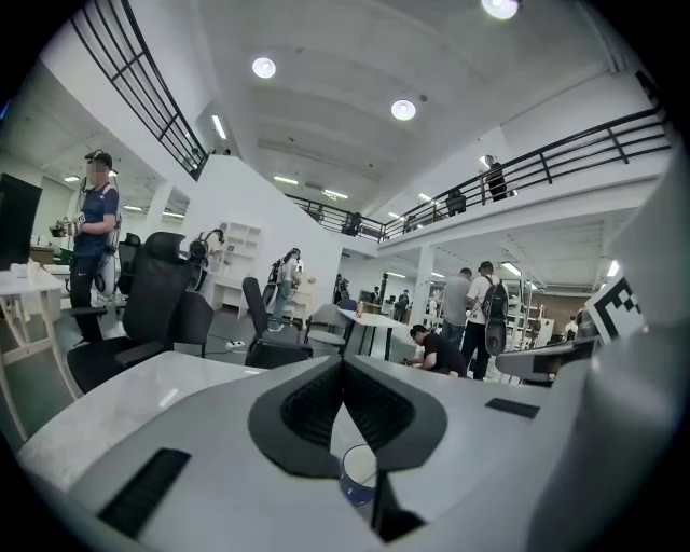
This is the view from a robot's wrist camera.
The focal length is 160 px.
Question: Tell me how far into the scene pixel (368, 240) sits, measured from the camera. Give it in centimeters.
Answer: 484.7 cm or so.

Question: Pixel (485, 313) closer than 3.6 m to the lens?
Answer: Yep.

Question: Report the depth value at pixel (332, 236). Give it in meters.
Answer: About 3.412 m from the camera.

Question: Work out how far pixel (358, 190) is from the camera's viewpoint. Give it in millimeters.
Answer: Roughly 6160 mm.

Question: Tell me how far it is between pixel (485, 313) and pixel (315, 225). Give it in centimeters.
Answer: About 322.0 cm, straight-line.

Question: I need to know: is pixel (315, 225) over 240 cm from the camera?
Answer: Yep.

